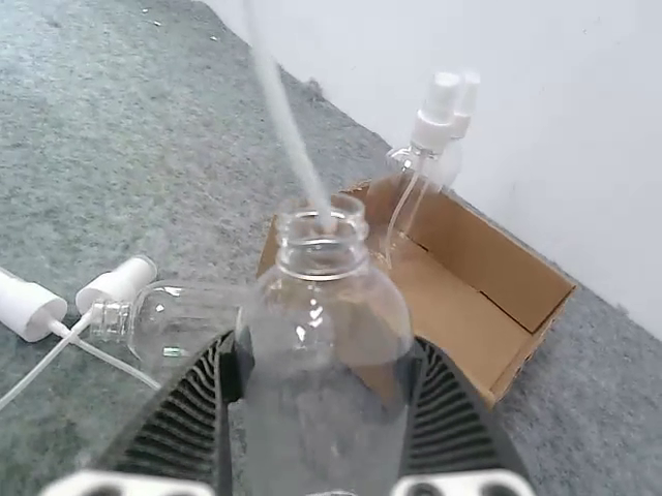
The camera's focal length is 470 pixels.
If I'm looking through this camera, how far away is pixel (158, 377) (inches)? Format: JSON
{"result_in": 8.9}
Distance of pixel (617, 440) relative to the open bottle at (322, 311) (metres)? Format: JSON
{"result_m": 0.287}
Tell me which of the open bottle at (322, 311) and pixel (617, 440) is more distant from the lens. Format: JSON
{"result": "pixel (617, 440)"}
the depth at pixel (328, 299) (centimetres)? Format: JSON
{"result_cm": 11.7}
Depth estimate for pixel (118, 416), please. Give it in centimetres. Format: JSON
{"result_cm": 20.5}
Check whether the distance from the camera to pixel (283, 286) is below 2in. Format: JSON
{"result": false}
